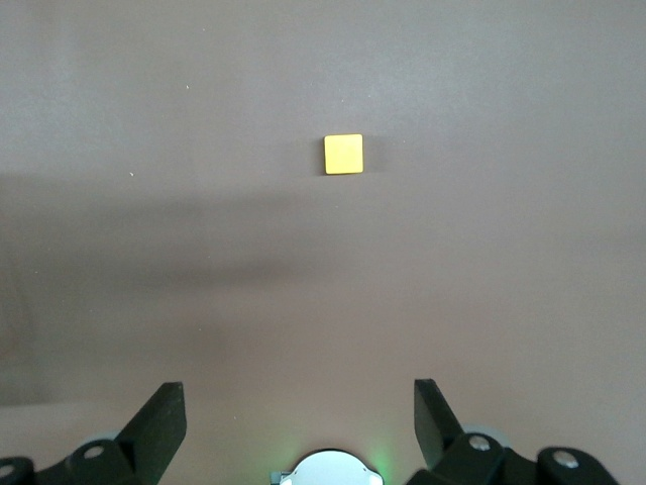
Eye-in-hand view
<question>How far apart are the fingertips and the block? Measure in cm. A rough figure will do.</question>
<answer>The fingertips are 40 centimetres from the block.</answer>
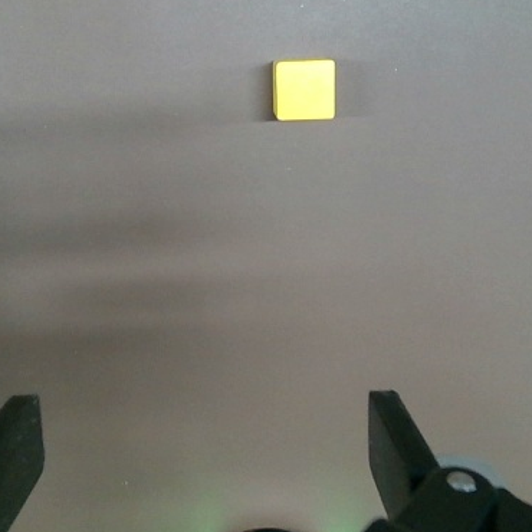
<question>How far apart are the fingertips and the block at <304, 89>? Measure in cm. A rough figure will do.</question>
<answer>The fingertips are 35 centimetres from the block at <304, 89>.</answer>
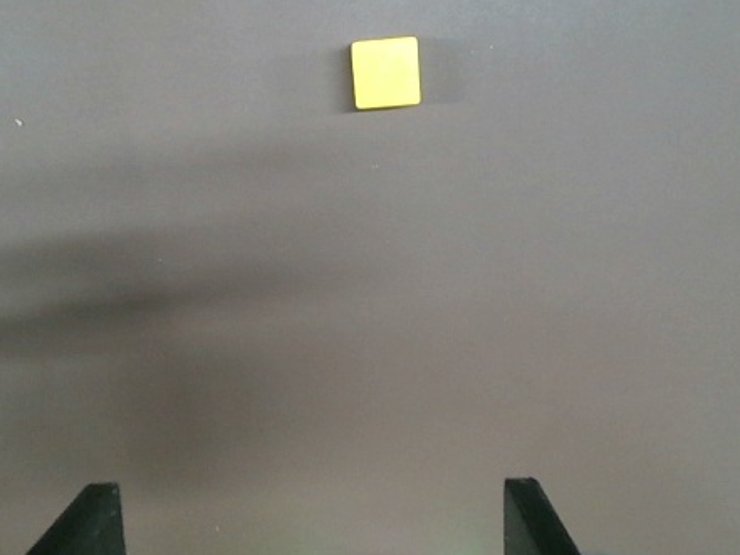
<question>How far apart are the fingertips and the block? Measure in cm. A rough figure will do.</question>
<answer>The fingertips are 39 centimetres from the block.</answer>
